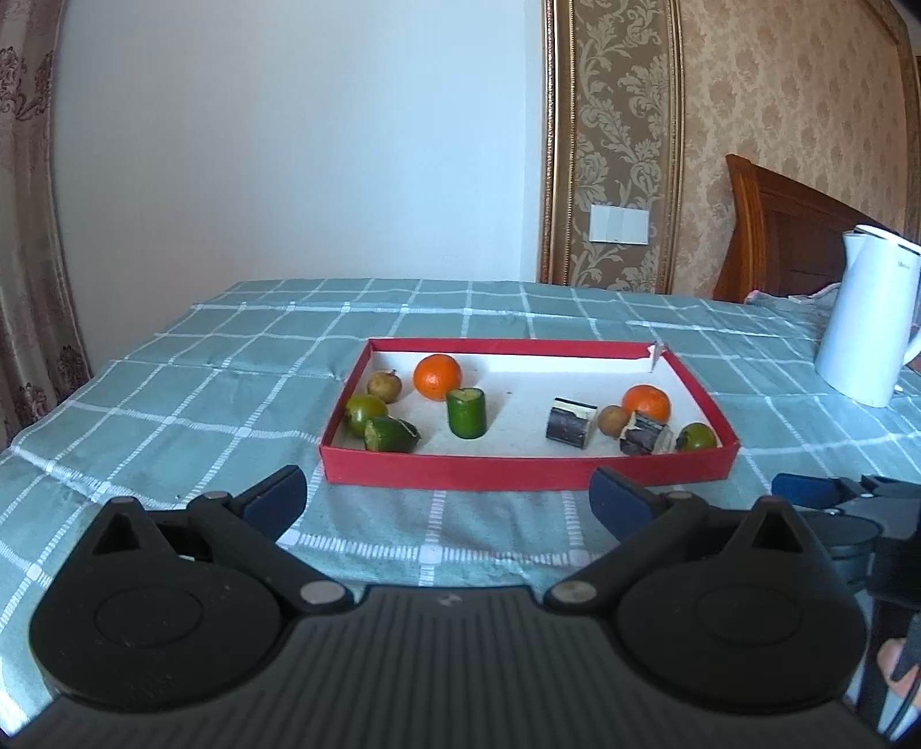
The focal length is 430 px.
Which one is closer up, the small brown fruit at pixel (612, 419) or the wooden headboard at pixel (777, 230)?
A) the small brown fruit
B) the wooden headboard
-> A
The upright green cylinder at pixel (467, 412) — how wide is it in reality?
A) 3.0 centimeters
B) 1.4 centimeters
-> A
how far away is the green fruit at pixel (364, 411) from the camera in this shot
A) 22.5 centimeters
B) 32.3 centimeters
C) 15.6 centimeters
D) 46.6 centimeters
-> B
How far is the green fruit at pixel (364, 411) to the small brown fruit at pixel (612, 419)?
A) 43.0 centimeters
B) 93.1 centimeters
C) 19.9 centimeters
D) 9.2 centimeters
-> C
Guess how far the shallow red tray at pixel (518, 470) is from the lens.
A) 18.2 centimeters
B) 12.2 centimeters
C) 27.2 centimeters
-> C
